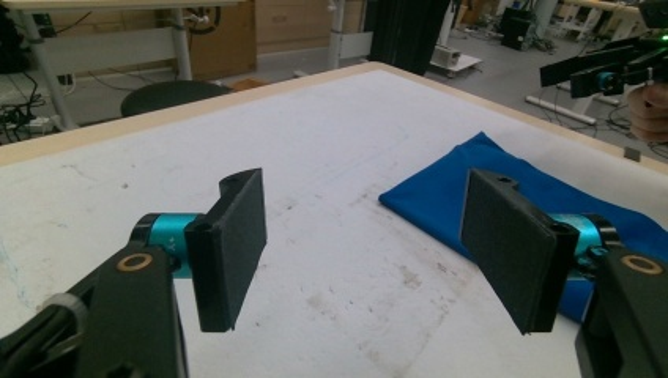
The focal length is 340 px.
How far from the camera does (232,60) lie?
2.31 m

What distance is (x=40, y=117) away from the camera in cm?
150.4

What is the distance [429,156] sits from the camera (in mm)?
417

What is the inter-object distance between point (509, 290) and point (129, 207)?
0.30 meters

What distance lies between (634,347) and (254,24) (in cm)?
261.0

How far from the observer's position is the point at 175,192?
30.7 centimetres

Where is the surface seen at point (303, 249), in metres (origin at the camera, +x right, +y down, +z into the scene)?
(-0.024, 0.048, 0.271)

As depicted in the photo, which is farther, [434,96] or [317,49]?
[317,49]

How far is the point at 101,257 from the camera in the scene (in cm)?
24.2

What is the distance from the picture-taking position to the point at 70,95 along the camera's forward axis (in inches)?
71.97

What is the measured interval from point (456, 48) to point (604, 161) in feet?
12.20

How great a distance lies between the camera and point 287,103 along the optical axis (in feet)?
1.62

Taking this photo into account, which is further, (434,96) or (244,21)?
(244,21)

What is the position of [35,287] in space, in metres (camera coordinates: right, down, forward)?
(-0.192, 0.063, 0.218)

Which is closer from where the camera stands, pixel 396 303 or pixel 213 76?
pixel 396 303

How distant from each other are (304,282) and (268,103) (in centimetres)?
31.4

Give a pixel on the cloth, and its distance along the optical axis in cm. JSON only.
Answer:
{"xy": [449, 194], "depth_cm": 34.9}

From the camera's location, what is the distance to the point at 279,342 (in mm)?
207
